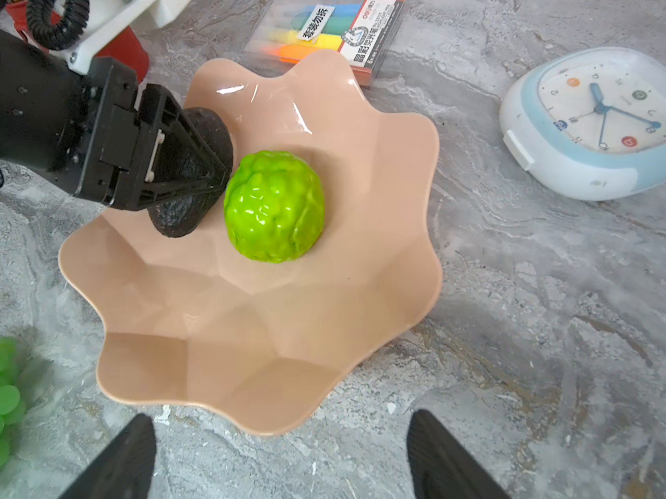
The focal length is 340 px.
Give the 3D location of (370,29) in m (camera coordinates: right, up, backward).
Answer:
(0.032, 0.195, -0.325)

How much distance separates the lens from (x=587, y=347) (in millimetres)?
231

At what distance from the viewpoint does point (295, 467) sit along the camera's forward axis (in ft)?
0.70

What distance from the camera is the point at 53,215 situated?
302 mm

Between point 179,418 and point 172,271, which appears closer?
point 179,418

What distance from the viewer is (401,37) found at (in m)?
0.34

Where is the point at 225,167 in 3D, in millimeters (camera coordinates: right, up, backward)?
(-76, 54, -229)

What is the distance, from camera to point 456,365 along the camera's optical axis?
23.1 centimetres

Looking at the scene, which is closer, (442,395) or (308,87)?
(442,395)

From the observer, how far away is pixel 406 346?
0.776 ft

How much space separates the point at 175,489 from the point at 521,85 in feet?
1.15

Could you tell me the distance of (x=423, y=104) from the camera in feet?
1.01

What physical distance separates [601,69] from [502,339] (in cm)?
18.3

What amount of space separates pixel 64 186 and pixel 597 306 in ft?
1.02

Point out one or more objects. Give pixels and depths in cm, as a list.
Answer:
- dark avocado [177,218]: 22.6 cm
- fruit bowl [251,360]: 20.9 cm

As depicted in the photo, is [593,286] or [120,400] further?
[593,286]

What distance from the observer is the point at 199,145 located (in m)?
0.21

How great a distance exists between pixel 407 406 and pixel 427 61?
0.904 ft
